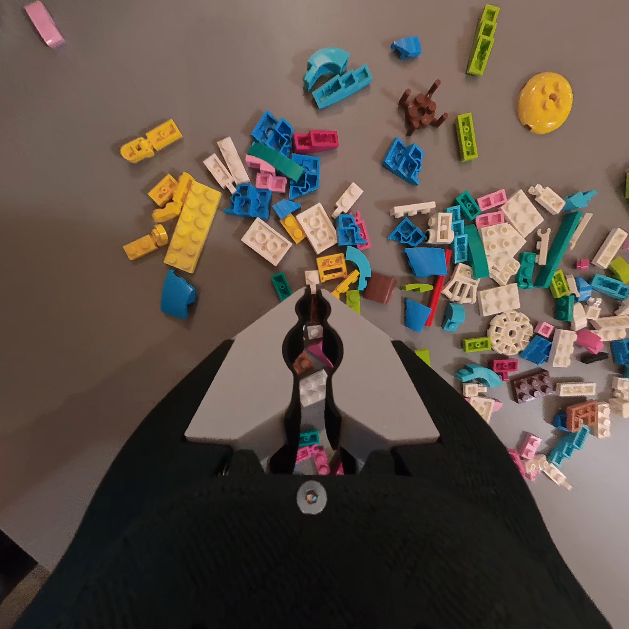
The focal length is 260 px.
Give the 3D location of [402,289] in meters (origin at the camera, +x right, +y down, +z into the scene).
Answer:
(0.053, -0.015, 0.159)

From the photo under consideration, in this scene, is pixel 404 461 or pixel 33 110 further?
pixel 33 110

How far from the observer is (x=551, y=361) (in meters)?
0.167

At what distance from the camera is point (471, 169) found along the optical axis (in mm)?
157

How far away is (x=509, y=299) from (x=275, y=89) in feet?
0.602

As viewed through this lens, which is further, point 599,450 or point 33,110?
point 599,450

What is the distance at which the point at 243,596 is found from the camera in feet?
0.129

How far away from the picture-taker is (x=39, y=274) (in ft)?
0.482

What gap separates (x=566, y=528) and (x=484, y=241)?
216 millimetres

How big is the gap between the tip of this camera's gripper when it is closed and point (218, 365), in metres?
0.080

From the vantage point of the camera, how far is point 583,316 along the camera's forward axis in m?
0.166

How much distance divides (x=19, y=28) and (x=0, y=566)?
307 millimetres

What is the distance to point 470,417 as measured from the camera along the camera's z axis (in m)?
0.069

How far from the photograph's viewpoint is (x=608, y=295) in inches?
6.69

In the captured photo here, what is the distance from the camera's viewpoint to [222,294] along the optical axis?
0.156m

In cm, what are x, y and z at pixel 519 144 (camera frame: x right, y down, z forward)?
(12.2, -10.1, 15.7)

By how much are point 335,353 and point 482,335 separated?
122 millimetres

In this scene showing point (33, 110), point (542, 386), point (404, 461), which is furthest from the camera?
point (542, 386)

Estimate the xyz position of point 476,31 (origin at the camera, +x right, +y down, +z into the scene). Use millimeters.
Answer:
(90, -158, 148)

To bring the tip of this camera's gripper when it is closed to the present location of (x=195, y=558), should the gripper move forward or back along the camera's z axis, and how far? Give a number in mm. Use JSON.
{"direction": "back", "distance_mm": 110}

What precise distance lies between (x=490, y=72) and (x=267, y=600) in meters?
0.238

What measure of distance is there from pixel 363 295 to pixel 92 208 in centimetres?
16.0

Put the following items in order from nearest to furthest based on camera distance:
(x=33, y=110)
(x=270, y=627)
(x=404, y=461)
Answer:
1. (x=270, y=627)
2. (x=404, y=461)
3. (x=33, y=110)

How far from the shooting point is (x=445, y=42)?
0.147m

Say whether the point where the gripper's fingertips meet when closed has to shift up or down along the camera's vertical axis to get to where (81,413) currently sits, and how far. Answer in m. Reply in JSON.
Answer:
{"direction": "down", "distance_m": 0.072}

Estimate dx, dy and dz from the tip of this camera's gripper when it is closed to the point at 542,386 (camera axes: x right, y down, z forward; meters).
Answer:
(0.149, 0.060, 0.019)

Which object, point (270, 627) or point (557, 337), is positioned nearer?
point (270, 627)
